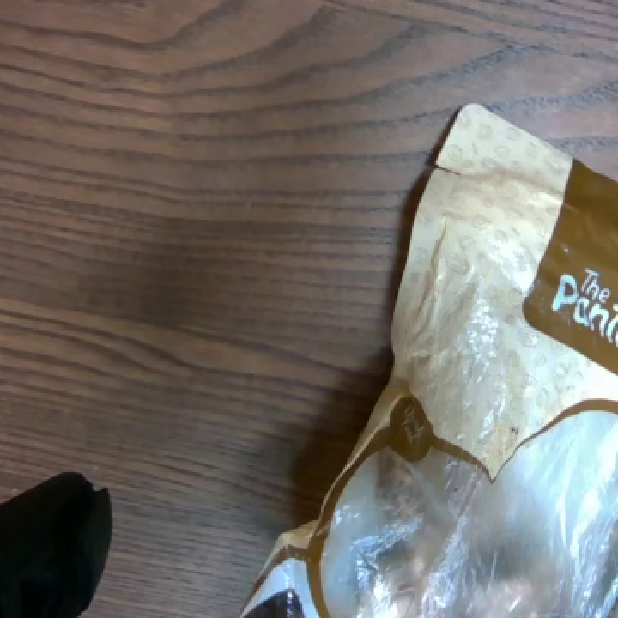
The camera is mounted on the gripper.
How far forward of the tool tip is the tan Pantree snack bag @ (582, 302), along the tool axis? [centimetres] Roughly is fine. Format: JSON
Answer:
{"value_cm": 9}
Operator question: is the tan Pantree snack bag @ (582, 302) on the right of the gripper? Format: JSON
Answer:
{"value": true}
